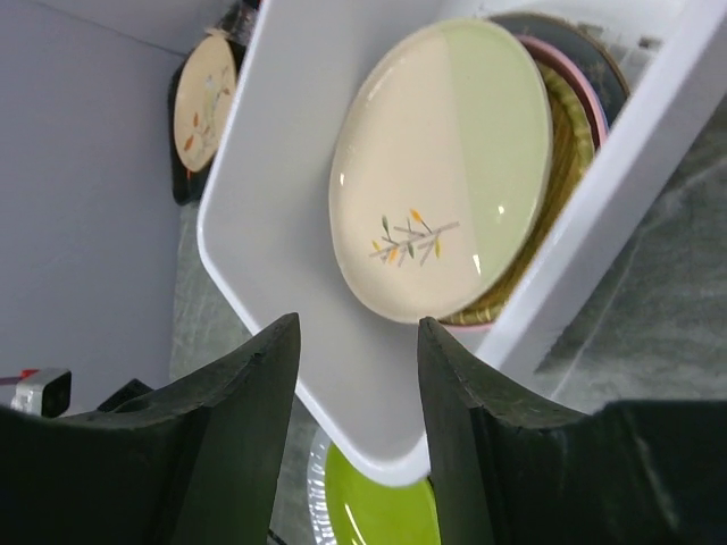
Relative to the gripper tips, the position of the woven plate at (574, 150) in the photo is higher.
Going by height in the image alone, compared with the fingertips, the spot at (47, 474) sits lower.
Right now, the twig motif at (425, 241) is 17.5 centimeters from the gripper tips.
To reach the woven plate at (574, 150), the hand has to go right.
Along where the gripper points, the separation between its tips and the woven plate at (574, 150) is 12.7 centimeters.
